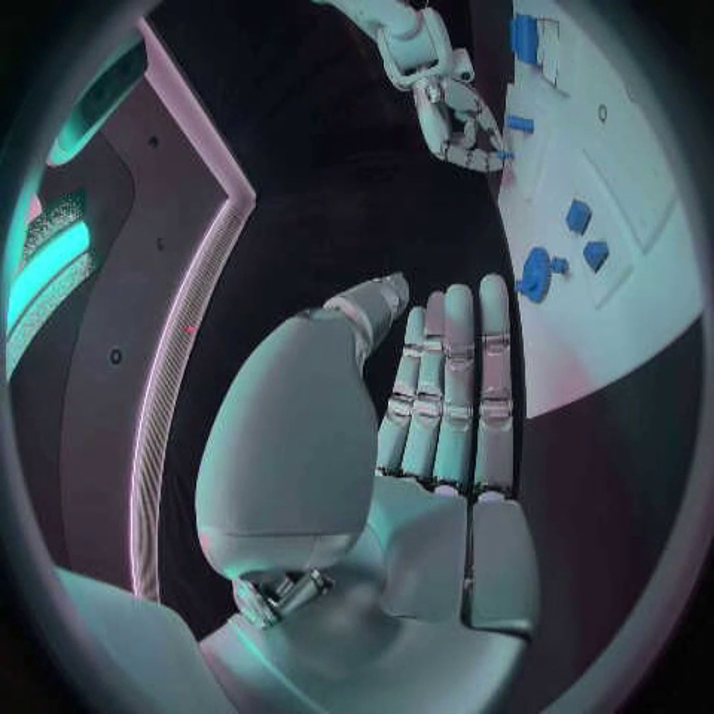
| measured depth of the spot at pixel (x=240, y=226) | 64 inches |
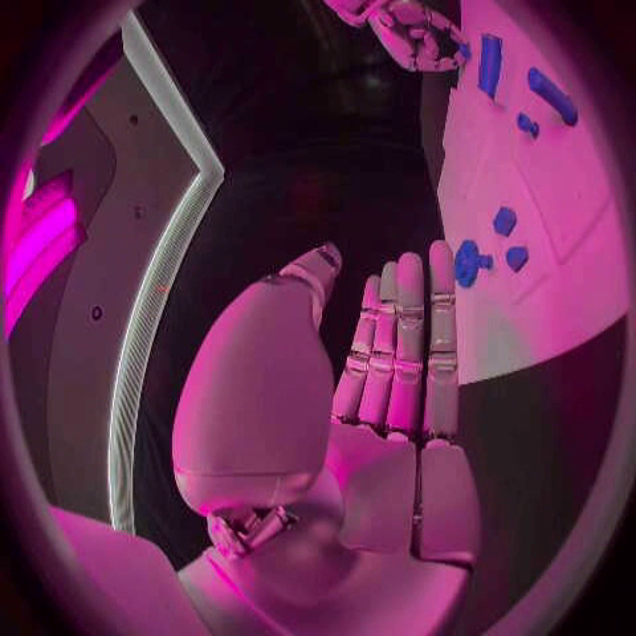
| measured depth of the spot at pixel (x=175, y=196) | 54 inches |
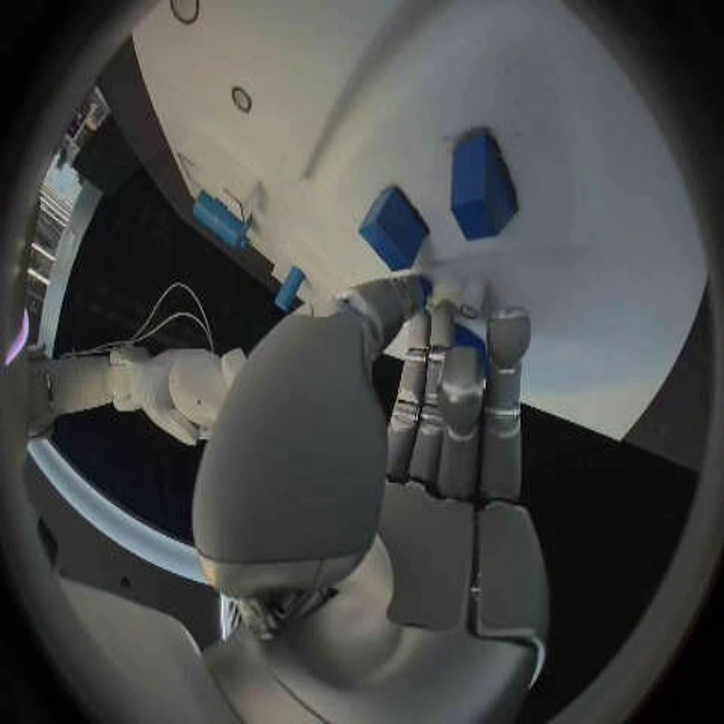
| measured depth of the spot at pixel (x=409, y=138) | 2 inches |
